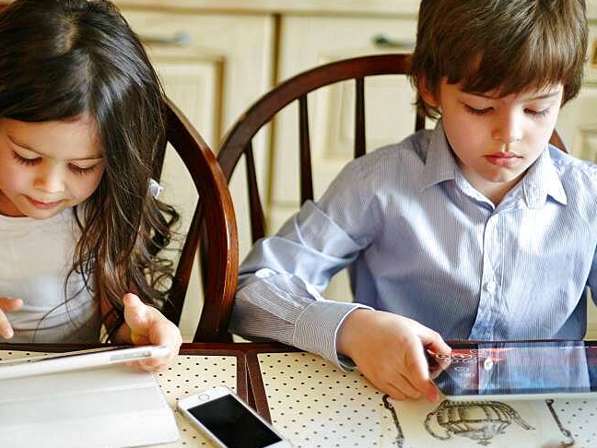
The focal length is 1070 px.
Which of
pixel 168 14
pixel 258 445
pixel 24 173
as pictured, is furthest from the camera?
pixel 168 14

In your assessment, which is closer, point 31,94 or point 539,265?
point 31,94

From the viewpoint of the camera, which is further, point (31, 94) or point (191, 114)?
point (191, 114)

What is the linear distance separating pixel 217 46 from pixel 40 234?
0.85 metres

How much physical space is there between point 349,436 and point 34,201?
48 cm

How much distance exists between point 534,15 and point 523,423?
0.48 metres

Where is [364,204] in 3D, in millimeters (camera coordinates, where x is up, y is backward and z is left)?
(27, -1434, -88)

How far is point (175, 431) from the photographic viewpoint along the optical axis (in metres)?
1.05

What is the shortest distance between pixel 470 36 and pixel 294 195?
3.55 feet

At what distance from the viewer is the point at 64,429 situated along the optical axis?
104cm

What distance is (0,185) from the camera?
50.3 inches

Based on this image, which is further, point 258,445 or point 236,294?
point 236,294

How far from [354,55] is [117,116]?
1.03 metres

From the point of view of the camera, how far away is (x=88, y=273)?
140 centimetres

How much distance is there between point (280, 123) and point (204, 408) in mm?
1210

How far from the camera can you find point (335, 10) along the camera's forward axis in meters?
2.09

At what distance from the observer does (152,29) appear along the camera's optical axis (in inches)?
83.0

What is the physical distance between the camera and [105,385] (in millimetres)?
1103

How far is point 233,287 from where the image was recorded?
4.33 ft

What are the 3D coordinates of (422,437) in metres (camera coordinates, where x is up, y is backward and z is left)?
(-0.21, -1.08, -0.12)

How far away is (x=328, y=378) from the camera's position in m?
1.17

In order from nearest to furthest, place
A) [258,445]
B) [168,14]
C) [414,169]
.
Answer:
1. [258,445]
2. [414,169]
3. [168,14]

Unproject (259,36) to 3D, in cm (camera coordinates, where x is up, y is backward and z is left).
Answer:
(38, -214, 8)
